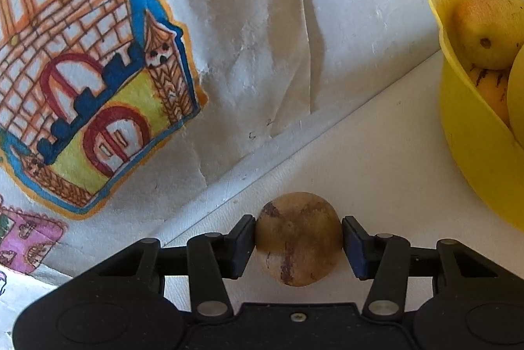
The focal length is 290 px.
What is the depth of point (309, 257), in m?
0.13
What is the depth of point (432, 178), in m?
0.18
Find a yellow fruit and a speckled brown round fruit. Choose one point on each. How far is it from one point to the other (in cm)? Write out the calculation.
Yellow fruit: at (493, 17), depth: about 12.1 cm
Speckled brown round fruit: at (298, 227), depth: about 12.6 cm
Difference in the image plane: about 15.2 cm
Depth difference = 12.6 - 12.1 = 0.5 cm
Distance = sqrt(difference in the image plane^2 + depth difference^2) = sqrt(15.2^2 + 0.5^2) = 15.2 cm
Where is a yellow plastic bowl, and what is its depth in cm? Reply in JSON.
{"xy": [495, 165], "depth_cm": 12.0}
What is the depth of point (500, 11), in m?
0.12
